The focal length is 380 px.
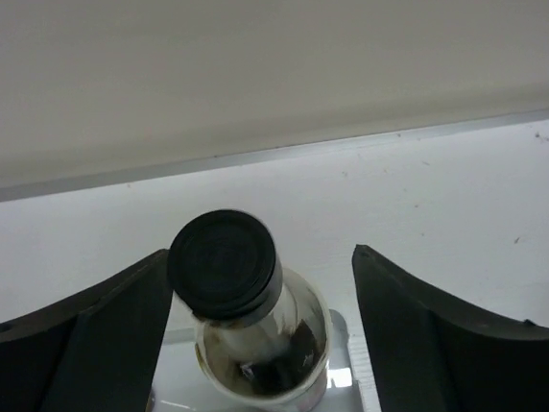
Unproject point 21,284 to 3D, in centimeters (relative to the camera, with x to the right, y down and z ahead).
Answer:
(-26.4, 8.2, 39.0)

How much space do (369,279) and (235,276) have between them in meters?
0.05

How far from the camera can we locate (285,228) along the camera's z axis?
390 millimetres

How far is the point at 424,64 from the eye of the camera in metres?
0.38

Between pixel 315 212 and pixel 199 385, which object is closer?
pixel 199 385

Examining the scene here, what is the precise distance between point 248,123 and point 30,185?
11.25 inches

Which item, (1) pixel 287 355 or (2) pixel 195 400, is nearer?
(1) pixel 287 355

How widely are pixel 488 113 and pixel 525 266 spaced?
7.80 inches

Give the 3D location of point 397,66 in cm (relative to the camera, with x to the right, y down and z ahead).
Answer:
(12.5, -14.1, 38.0)

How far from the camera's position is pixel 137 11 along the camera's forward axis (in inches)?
12.19

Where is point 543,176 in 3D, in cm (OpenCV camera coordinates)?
(28.1, -3.1, 38.8)

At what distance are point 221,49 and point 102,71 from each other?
116 millimetres

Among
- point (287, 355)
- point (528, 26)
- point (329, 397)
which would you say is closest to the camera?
point (287, 355)

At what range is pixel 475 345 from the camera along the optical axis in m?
0.06

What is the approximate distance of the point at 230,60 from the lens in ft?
1.18

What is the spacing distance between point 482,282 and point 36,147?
0.49 meters

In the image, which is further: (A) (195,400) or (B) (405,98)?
(B) (405,98)

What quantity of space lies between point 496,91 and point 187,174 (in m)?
0.36

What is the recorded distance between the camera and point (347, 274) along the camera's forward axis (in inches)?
14.04

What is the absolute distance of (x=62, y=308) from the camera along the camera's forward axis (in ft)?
0.29

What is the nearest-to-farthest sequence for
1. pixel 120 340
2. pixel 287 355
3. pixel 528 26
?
pixel 120 340 → pixel 287 355 → pixel 528 26

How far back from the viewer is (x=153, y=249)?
395 mm

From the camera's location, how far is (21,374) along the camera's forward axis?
0.202 feet
